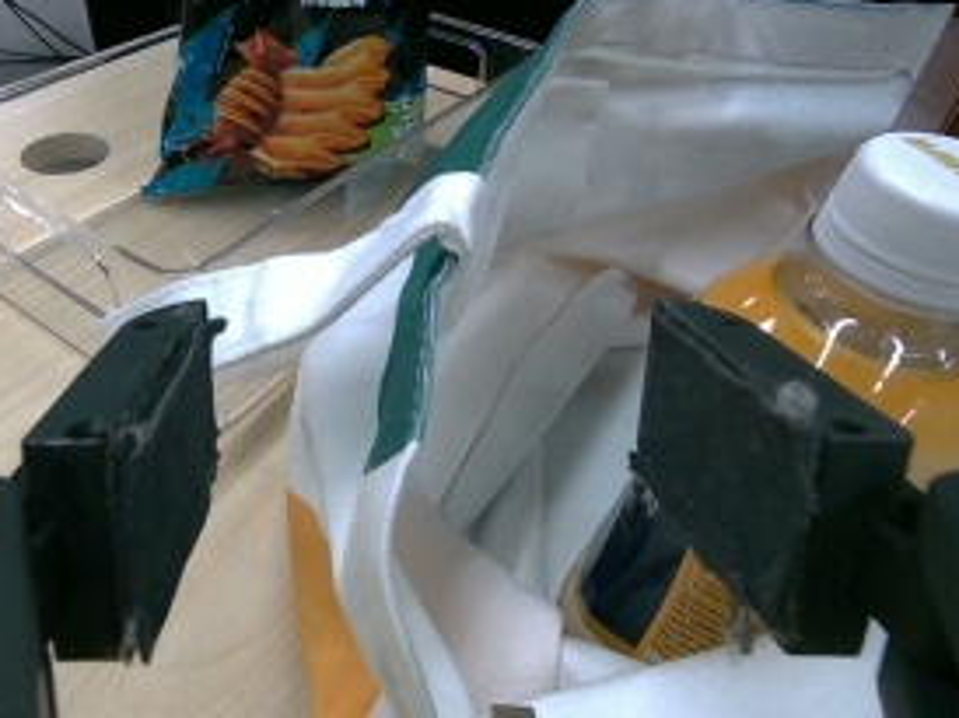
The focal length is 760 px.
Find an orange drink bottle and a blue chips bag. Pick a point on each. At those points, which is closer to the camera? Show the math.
Orange drink bottle: pixel (890, 299), depth ≈ 12.2 cm
Blue chips bag: pixel (306, 36), depth ≈ 33.8 cm
Comparison: 12.2 < 33.8
Closer: orange drink bottle
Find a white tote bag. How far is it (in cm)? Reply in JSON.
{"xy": [540, 281], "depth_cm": 33.5}
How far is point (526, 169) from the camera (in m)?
0.278
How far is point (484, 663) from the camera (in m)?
0.189
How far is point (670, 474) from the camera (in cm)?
9.6
